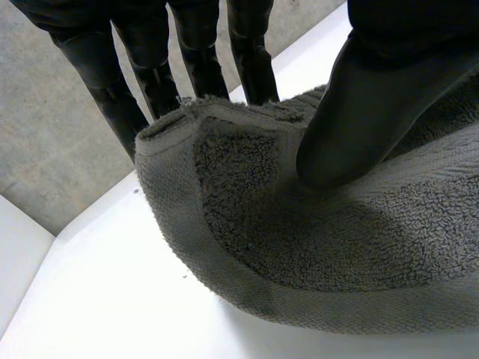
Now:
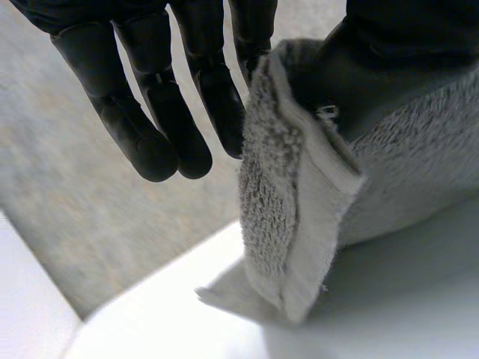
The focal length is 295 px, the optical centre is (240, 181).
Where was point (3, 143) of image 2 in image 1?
out of view
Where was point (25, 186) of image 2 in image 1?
out of view
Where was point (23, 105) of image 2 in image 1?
out of view
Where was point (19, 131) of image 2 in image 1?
out of view
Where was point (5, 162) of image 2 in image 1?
out of view
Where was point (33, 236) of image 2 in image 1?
out of view
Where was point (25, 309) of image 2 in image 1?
out of view
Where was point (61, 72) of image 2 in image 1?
out of view
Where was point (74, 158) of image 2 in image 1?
out of view
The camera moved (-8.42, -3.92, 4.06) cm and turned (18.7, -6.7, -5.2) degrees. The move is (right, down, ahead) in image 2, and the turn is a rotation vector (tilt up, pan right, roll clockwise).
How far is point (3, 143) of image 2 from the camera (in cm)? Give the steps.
Match in image 1: out of view, so can't triangulate
Estimated depth ~ 57.1 cm
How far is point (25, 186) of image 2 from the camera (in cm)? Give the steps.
Match in image 1: out of view, so can't triangulate
Estimated depth ~ 57.9 cm
